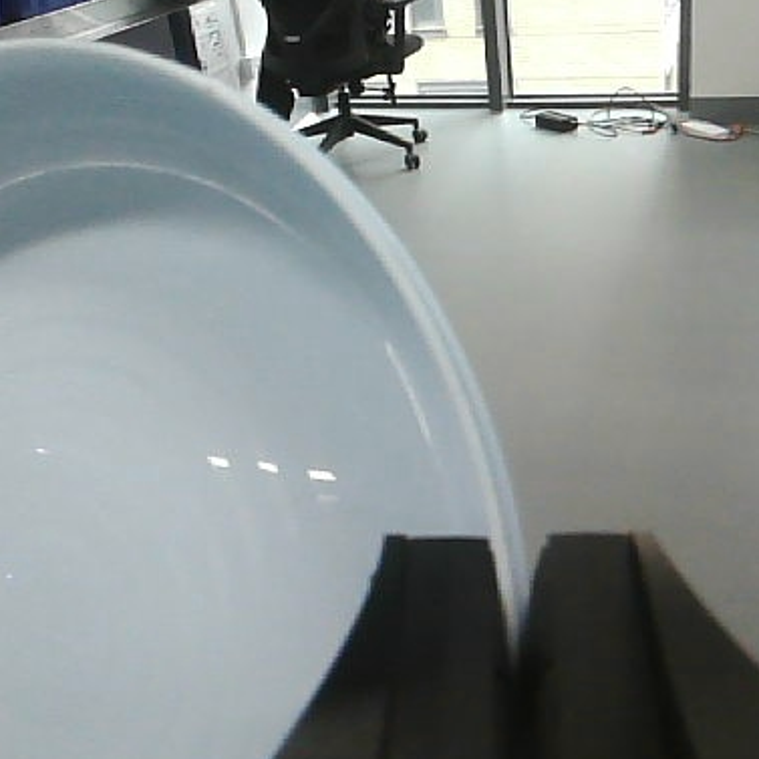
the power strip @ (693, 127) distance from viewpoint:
391.9 cm
